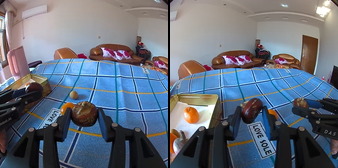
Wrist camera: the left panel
Q1. Can you tell how far the spot at (54, 24) is from the camera (centimeters)?
A1. 180.4 centimetres

Q2. Can you tell how far the small tan round fruit @ (73, 94) is from the camera (centimeters)?
A2. 23.4 centimetres

Q3. Can you tell how far the brown mangosteen @ (84, 114) is from the camera (centimeters)?
A3. 9.9 centimetres

Q4. Can you tell how far the spot at (129, 98) is from the camera (centimeters)?
A4. 21.7 centimetres

Q5. Can you tell how far the spot at (94, 30) is from the camera (centimeters)?
A5. 232.3 centimetres

Q6. Can you tell how far the spot at (71, 23) is from the camera (centimeters)?
A6. 196.3 centimetres

Q7. What is the depth value of the spot at (73, 78) (centimeters)?
A7. 33.9 centimetres

